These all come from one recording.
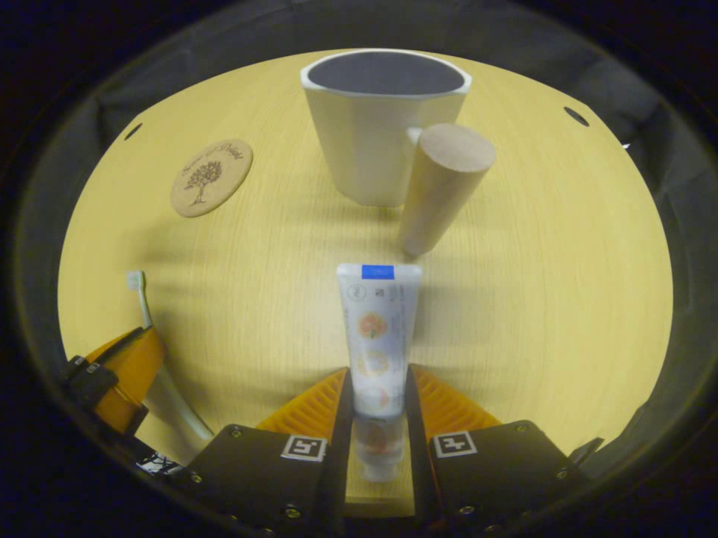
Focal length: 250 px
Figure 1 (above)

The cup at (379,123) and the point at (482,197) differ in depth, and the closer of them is the cup at (379,123).
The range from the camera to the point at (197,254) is 6.1 inches.
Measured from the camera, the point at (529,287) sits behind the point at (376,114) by 2.6 inches.
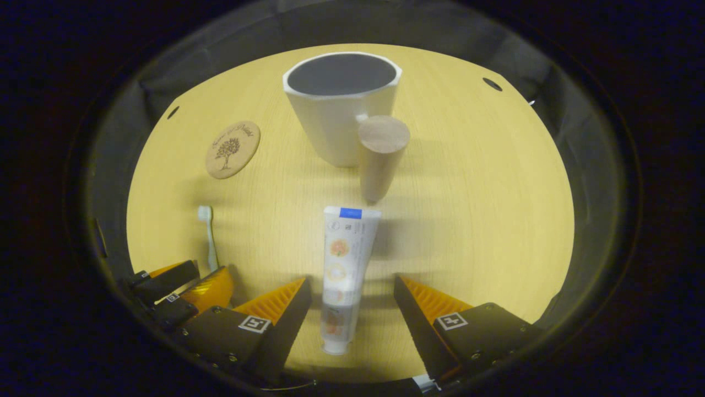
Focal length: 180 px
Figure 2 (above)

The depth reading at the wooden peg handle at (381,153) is 2.6 inches.
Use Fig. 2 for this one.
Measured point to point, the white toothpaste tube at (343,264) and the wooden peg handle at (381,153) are 3.9 inches apart.
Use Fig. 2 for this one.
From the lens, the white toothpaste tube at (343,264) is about 5.0 inches away.
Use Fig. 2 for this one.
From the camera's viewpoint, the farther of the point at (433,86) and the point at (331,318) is the point at (433,86).
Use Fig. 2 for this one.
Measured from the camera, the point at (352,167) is 6.6 inches away.
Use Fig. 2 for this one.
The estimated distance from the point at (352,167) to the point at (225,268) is 6.9 inches.
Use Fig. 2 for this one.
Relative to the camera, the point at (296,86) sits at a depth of 3.6 inches.
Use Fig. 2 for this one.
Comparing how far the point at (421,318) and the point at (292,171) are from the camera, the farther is the point at (292,171).
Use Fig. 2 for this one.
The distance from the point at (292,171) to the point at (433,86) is 9.9 inches.
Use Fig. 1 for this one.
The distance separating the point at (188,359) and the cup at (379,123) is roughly 8.2 inches.
